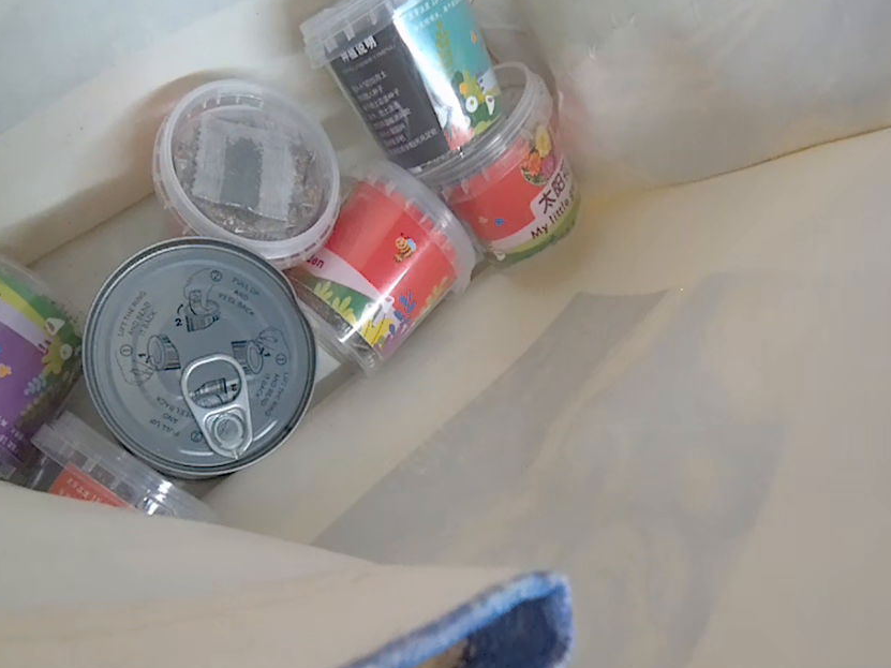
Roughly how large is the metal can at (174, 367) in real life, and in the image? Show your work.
Actual size ~ 7.2 cm
Edge pixels: (96, 407), (298, 306)
Size in pixels = sqrt((298 - 96)**2 + (407 - 306)**2) = 226 px
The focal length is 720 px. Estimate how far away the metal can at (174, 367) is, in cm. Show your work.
Depth = focal length * actual size / size in pixels = 720 * 7.2 / 226 = 22.9 cm
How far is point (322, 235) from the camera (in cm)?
26.0
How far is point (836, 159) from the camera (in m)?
0.25
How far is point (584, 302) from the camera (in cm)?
30.9
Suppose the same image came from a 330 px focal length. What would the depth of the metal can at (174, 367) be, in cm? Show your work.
Depth = focal length * actual size / size in pixels = 330 * 7.2 / 226 = 10.5 cm
